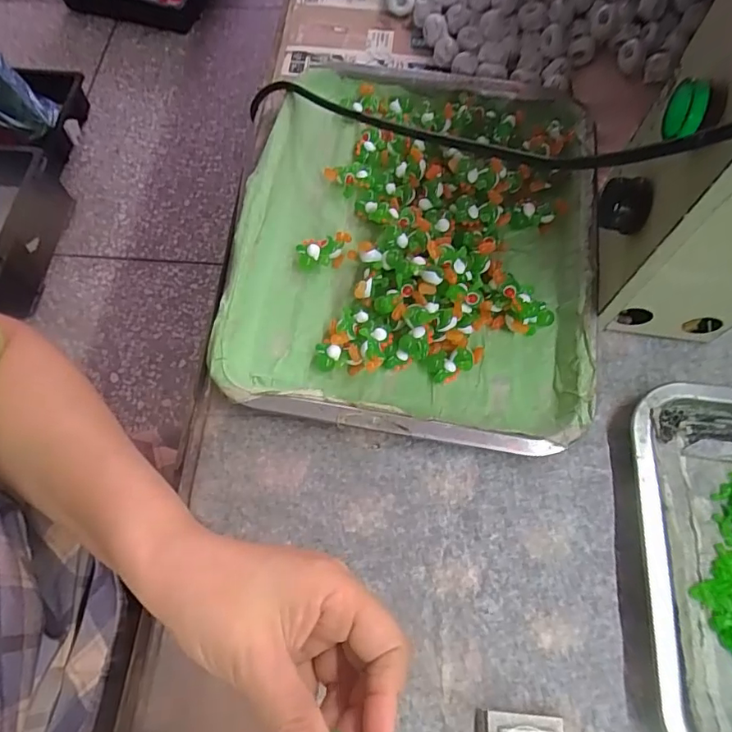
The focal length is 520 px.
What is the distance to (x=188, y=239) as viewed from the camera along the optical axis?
4.259 feet

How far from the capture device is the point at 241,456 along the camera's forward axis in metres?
0.325

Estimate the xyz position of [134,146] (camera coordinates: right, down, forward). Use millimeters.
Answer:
(-634, -603, 1436)

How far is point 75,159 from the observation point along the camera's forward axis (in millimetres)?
1417

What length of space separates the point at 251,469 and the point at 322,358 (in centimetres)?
8.3

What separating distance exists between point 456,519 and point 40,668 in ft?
0.825

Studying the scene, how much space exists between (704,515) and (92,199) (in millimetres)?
1496

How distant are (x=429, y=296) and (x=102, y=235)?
1233 millimetres

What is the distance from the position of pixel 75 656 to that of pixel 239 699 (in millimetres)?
113

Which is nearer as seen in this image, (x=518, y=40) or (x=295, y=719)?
(x=295, y=719)

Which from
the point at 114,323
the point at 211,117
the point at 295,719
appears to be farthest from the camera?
the point at 211,117

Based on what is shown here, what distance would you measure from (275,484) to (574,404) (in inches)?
7.50

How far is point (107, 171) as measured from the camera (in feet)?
4.535

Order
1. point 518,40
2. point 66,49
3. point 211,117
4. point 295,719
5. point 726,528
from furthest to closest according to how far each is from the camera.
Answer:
1. point 66,49
2. point 211,117
3. point 518,40
4. point 726,528
5. point 295,719

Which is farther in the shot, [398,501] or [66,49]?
[66,49]

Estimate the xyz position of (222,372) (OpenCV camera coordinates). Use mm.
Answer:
(-88, 4, 323)

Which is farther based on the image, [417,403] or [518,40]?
[518,40]

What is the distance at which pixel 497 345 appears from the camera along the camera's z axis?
35.5cm

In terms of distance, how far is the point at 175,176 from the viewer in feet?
4.624

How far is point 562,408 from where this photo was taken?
333mm

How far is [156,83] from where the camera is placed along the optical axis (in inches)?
61.74

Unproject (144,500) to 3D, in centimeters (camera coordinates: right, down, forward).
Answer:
(-10.3, 6.2, 24.2)

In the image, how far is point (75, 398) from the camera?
29.4cm
